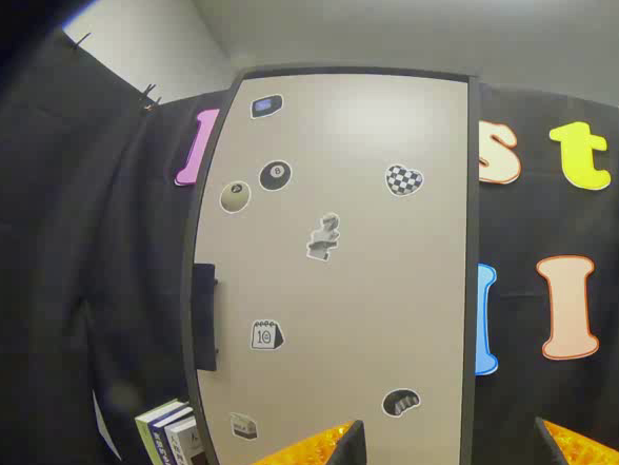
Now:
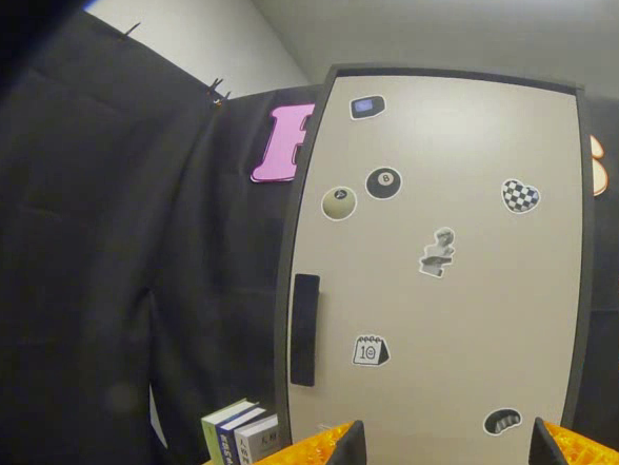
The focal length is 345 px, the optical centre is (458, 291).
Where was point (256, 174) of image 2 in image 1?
[179, 177]
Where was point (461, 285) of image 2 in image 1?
[349, 268]
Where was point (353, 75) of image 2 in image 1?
[258, 77]
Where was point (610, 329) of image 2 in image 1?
[527, 313]
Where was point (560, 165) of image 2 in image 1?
[446, 149]
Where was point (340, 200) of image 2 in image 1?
[236, 194]
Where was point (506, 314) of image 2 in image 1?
[393, 294]
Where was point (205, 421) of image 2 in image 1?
[139, 420]
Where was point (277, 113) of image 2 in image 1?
[201, 116]
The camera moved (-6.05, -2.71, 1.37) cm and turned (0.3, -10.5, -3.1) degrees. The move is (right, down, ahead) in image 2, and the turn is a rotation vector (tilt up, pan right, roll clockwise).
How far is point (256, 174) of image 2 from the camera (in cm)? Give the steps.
In image 1: (179, 177)
Lens distortion: too large to triangulate
Depth ≈ 86.9 cm
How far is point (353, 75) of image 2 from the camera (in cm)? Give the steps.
In image 1: (258, 77)
Lens distortion: too large to triangulate
Depth ≈ 39.3 cm
